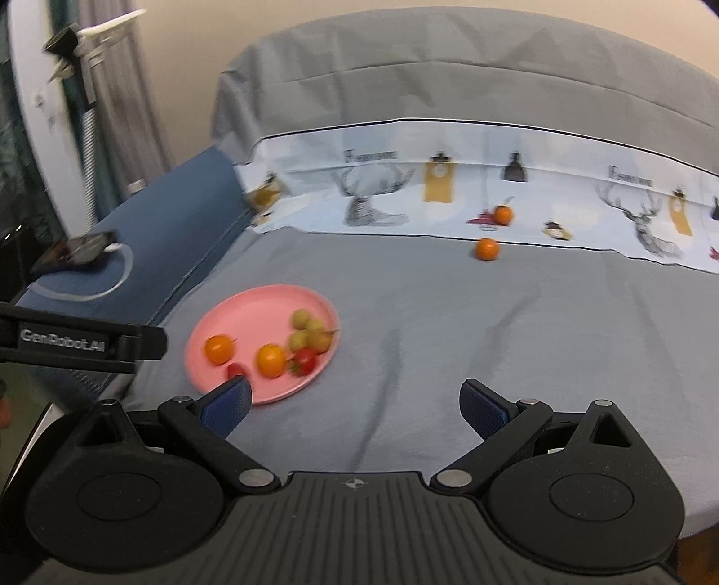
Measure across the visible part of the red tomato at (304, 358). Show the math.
True size ≈ 3.2 cm
Edge pixels: (300, 375), (308, 348)
Apparent size = √((308 - 300)² + (375 - 348)²) = 28 px
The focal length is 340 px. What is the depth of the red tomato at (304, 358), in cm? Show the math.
Depth = focal length · true size / apparent size = 340 · 3.2 / 28 = 38.9 cm
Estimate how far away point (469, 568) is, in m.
0.035
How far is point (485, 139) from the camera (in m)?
0.603
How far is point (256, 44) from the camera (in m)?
0.588
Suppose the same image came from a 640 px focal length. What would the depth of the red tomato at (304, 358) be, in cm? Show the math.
Depth = focal length · true size / apparent size = 640 · 3.2 / 28 = 73.1 cm
